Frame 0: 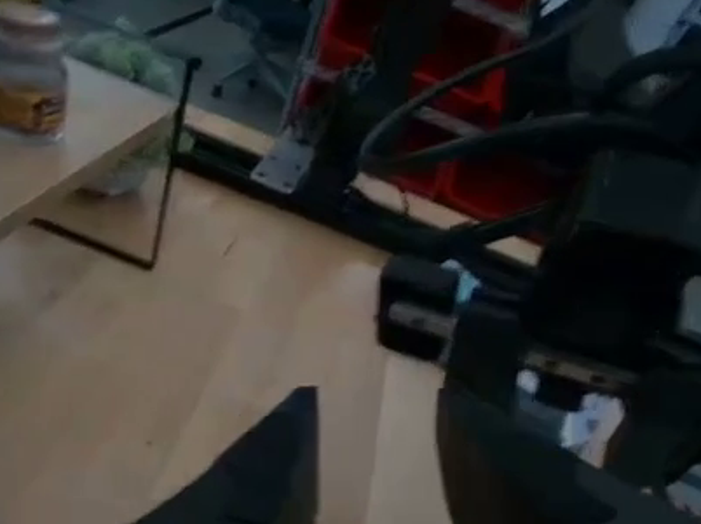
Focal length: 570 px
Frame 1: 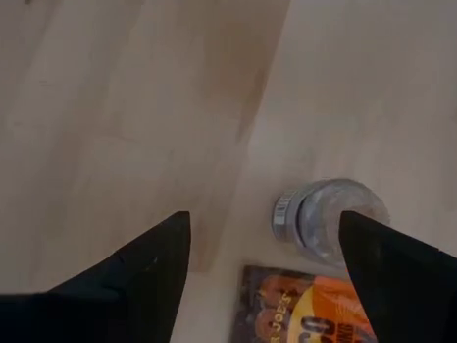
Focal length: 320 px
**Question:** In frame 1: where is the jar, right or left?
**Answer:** right

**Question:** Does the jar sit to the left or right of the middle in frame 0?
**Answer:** left

